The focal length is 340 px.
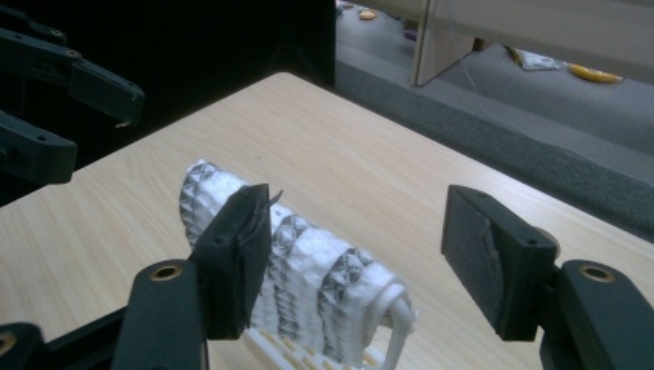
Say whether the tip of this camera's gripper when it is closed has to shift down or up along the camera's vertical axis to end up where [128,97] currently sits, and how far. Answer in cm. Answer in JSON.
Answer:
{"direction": "up", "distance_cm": 6.0}

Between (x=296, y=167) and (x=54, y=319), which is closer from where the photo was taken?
(x=54, y=319)

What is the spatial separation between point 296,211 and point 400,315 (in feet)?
0.946

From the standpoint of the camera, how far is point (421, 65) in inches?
65.80

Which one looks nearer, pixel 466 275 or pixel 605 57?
pixel 466 275

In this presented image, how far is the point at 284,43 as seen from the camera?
60.25 inches

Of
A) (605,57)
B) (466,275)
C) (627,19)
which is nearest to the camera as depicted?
(466,275)

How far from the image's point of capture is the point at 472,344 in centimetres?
30.7

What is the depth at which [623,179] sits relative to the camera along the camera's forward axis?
4.120 feet

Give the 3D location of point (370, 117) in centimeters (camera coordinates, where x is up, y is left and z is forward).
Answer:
(11.1, -7.4, 55.8)

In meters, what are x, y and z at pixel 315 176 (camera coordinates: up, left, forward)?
(0.012, 0.015, 0.470)

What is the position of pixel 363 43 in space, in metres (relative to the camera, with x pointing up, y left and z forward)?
(0.899, -0.235, 2.135)

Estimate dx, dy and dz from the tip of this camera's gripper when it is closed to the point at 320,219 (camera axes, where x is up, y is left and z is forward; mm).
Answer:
(-37, 17, 305)

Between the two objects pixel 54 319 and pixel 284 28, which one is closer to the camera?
pixel 54 319

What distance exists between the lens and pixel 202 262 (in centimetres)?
6.8

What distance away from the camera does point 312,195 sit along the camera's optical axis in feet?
1.464

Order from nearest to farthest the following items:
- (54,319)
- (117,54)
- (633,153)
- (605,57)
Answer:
(54,319), (117,54), (605,57), (633,153)

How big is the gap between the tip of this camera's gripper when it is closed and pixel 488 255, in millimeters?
46

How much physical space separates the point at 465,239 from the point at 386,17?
8.706 feet

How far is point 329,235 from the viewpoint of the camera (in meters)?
0.165

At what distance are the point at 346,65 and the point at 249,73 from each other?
71.6 cm

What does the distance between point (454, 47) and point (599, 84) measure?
759 mm

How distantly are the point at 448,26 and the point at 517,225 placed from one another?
1.675 metres

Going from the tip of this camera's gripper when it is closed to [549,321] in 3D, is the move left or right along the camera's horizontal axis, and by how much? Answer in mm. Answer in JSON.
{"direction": "right", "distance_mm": 37}

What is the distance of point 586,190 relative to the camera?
1.233 metres

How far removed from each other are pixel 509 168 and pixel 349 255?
4.547 feet

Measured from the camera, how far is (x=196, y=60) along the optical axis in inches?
47.37
